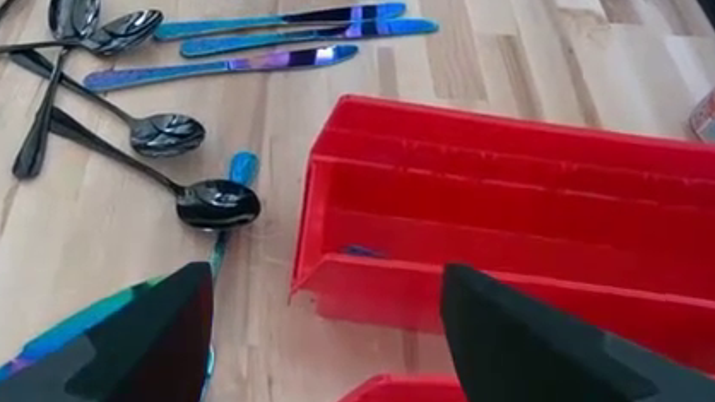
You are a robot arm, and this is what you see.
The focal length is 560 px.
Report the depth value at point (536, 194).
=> About 14.3 inches.
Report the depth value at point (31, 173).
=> About 14.4 inches.
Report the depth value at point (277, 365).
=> About 12.8 inches.
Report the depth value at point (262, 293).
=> About 13.7 inches.
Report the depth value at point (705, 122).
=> About 18.1 inches.
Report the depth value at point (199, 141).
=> About 14.9 inches.
